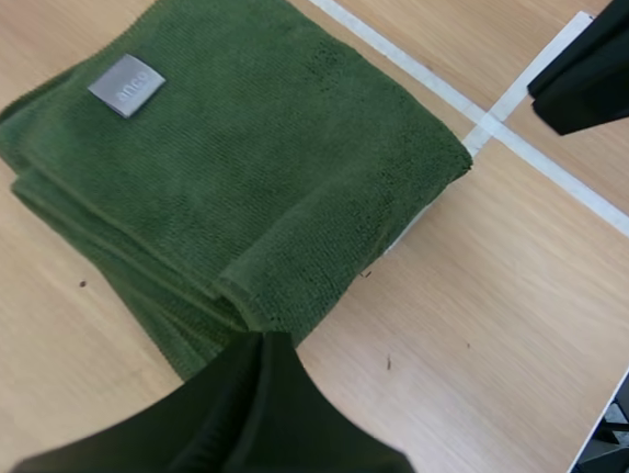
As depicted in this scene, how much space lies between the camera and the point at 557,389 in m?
0.22

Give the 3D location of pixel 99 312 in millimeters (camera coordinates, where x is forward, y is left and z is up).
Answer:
(218, 112, -39)

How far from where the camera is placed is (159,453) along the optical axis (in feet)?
0.19

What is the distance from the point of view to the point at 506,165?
0.26 meters

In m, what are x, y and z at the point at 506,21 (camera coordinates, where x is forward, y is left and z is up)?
(0.301, -0.136, 0.152)

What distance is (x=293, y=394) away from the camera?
8.4 centimetres

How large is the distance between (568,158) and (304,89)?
172mm

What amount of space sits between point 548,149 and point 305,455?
273 mm

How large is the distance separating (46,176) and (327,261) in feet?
0.46

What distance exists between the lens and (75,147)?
204 millimetres

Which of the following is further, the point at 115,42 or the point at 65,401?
the point at 115,42

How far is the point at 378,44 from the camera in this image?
11.28 inches

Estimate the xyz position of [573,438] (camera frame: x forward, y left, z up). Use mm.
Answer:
(215, -133, -103)

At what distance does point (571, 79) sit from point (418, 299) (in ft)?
0.42

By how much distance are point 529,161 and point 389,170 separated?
0.12 m

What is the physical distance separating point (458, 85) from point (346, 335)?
179 millimetres

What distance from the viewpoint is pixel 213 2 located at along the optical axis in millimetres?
242

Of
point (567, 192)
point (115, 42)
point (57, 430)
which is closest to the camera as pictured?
point (57, 430)

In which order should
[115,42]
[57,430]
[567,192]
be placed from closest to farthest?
1. [57,430]
2. [115,42]
3. [567,192]

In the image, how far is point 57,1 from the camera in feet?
0.91

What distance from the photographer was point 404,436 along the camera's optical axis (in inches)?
8.29

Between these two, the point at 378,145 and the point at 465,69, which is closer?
the point at 378,145

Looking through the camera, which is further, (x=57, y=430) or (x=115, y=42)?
(x=115, y=42)
